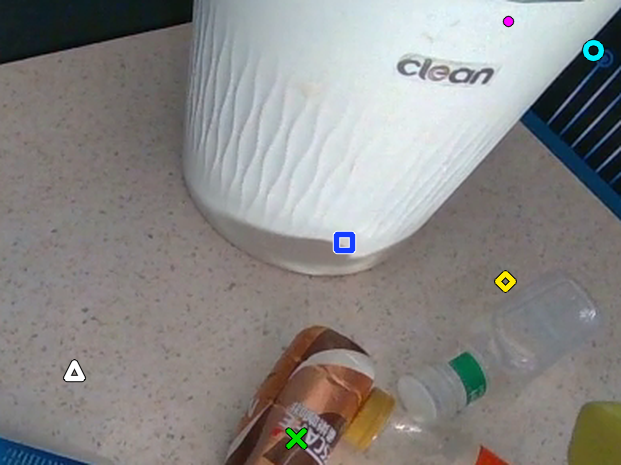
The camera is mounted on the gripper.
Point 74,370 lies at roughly 15.7 inches from the camera.
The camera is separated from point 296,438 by 14.3 inches.
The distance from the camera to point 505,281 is 21.8 inches.
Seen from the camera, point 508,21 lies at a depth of 10.6 inches.
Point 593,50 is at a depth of 25.4 inches.
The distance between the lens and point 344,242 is 17.7 inches.
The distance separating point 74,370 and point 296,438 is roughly 6.1 inches.
